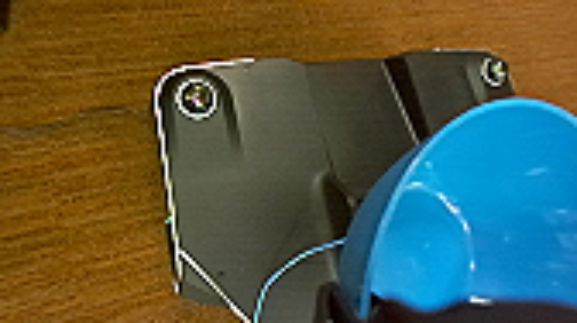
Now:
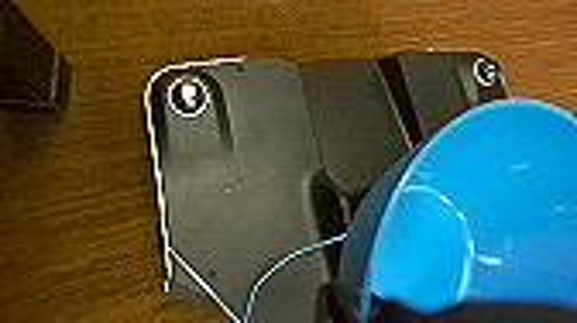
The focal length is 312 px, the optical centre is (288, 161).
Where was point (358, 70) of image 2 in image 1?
[365, 70]
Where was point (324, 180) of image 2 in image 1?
[331, 180]
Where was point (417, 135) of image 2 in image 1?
[424, 135]
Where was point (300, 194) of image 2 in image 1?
[309, 195]
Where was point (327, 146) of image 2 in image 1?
[335, 146]
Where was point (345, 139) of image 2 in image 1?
[352, 139]
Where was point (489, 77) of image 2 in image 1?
[497, 77]
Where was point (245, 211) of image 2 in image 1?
[254, 212]
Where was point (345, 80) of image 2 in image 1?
[351, 80]
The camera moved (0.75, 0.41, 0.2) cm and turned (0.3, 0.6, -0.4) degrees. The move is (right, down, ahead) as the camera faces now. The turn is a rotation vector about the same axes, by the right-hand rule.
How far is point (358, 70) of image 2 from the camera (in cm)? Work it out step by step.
Match in image 1: (365, 70)
Lens distortion: small
Corrected for the turn = (365, 70) rotated by (-0.3, -0.6, 0.4) degrees = (362, 73)
Shift in x = 362 − 358 = 4 px, too small to triangulate
Depth ≈ 58.0 cm
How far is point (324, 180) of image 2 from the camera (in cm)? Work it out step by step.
Match in image 1: (331, 180)
Lens distortion: small
Corrected for the turn = (331, 180) rotated by (-0.3, -0.6, 0.4) degrees = (328, 182)
Shift in x = 328 − 324 = 4 px, too small to triangulate
Depth ≈ 43.1 cm
